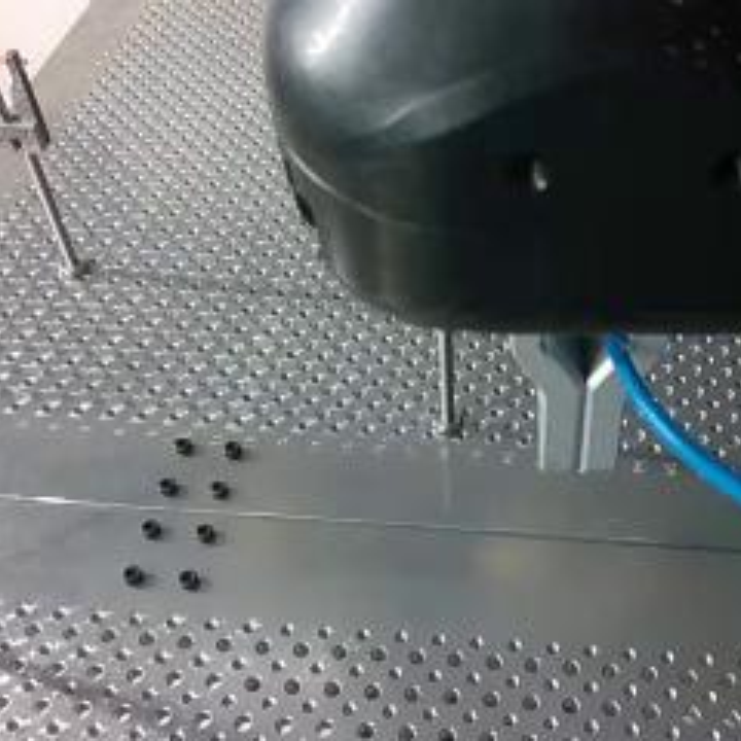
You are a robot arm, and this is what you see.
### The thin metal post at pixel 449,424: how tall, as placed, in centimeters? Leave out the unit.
6.7

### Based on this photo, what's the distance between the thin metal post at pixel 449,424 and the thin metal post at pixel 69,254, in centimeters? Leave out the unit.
30.6

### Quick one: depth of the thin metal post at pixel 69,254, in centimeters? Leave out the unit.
66.6

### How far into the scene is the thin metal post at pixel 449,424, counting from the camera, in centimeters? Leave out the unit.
59.0

